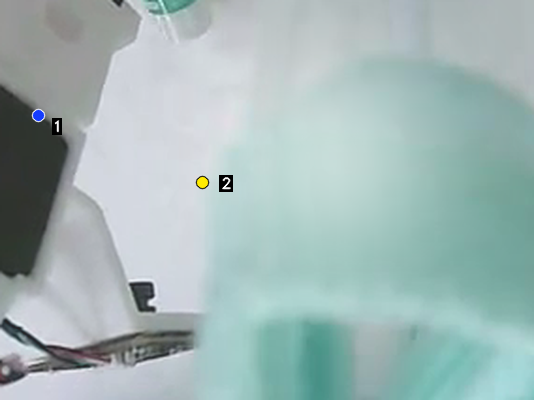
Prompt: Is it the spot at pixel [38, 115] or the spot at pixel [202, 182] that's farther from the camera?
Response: spot at pixel [202, 182]

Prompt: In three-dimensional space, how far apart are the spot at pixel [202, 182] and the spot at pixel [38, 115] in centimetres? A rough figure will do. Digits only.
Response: 19

